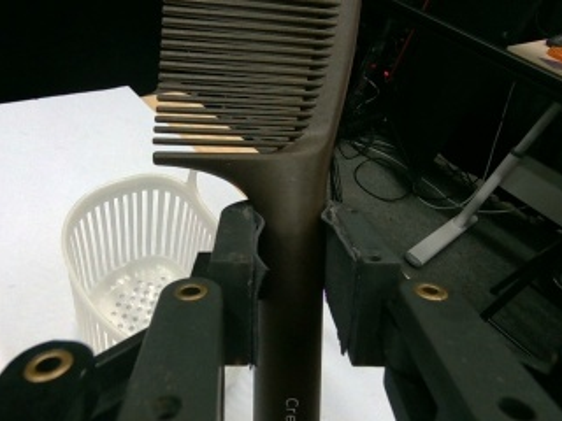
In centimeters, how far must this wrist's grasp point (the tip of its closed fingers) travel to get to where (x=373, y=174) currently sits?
167.1

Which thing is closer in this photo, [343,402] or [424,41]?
[343,402]

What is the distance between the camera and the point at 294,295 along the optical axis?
90 mm

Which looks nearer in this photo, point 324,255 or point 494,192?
point 324,255

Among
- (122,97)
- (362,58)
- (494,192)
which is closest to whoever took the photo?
(122,97)

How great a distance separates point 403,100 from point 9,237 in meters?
1.69

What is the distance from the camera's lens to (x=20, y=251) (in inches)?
11.57

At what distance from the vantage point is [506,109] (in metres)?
1.46

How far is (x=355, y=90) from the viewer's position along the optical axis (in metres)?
1.76

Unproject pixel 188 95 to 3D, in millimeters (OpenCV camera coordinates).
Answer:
(-21, -27, 87)

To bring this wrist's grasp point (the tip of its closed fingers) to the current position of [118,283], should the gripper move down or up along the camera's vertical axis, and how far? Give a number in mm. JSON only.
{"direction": "down", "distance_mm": 51}

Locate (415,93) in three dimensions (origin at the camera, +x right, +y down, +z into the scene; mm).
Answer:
(563, -493, 1640)

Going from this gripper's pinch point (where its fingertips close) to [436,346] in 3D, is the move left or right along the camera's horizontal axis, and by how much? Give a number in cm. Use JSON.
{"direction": "right", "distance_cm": 2.1}

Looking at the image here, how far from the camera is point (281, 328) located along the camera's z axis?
0.09 meters

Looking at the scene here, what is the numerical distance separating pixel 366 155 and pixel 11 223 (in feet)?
5.46

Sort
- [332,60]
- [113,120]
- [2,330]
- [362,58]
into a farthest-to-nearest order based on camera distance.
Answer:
[362,58], [113,120], [2,330], [332,60]

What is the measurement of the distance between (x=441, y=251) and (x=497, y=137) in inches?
19.52

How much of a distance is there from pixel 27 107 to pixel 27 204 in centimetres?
16.7

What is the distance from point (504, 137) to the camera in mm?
1494

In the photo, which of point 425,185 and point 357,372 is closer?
point 357,372

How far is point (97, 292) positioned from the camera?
0.28 metres

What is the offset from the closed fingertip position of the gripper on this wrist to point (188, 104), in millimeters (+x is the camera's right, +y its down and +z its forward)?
(-23, -31, -25)

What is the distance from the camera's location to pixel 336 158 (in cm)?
174.2

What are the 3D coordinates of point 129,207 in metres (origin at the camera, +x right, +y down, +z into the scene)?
(-0.107, -0.002, 0.263)

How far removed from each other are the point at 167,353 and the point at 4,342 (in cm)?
26.3

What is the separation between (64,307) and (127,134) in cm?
23.8

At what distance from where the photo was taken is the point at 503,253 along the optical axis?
154.7cm
